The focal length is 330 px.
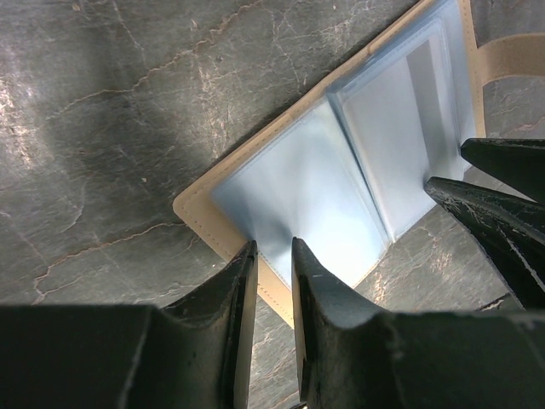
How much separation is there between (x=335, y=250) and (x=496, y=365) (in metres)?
0.14

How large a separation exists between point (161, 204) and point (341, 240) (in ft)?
0.30

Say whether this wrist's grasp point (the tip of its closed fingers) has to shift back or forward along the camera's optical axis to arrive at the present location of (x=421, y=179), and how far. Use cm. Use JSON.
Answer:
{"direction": "forward", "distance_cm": 2.8}

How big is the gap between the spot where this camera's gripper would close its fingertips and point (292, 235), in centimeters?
1.3

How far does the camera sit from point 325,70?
135 mm

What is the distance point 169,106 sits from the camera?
4.48 inches

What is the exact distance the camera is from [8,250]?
10.9 centimetres

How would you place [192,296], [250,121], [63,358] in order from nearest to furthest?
1. [63,358]
2. [192,296]
3. [250,121]

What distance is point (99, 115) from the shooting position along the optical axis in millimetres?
105

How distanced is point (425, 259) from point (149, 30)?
207 mm

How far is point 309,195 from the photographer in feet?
0.50

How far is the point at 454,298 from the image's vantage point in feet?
0.88

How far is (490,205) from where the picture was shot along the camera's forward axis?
140mm

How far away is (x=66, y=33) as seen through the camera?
9.4 cm

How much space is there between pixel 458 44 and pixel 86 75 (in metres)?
0.16

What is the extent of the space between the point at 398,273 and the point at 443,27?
0.14 metres

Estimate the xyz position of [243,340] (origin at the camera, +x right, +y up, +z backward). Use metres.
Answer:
(-0.008, -0.034, -0.083)

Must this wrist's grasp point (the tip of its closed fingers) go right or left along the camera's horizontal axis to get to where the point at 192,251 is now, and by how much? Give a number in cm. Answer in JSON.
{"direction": "left", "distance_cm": 3.4}

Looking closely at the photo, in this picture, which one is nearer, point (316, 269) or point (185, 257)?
point (316, 269)

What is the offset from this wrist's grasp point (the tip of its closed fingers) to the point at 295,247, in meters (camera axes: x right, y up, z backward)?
(0.009, 0.003, 0.014)

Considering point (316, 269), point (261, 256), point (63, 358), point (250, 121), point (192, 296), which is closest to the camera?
point (63, 358)

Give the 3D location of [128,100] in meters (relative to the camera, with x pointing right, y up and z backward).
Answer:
(-0.048, 0.034, -0.107)

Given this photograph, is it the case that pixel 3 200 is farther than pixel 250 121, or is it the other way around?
pixel 250 121

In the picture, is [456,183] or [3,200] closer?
[3,200]

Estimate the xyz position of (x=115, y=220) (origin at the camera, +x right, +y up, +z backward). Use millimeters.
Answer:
(-59, -5, -121)

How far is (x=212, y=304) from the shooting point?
7.9cm

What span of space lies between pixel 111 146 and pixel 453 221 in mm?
207
